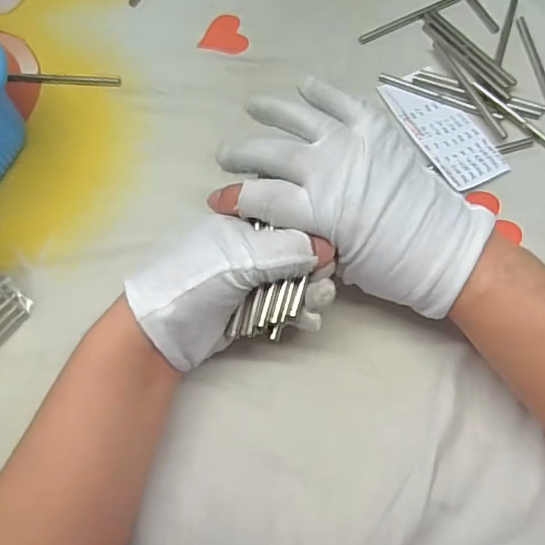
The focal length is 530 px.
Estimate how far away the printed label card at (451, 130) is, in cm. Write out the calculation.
Edge pixels: (387, 83), (473, 189)
Real size ≈ 9.6 cm
Apparent size = √((473 − 387)² + (189 − 83)²) = 136 px
Depth = focal length × real size / apparent size = 530 × 9.6 / 136 = 37.4 cm
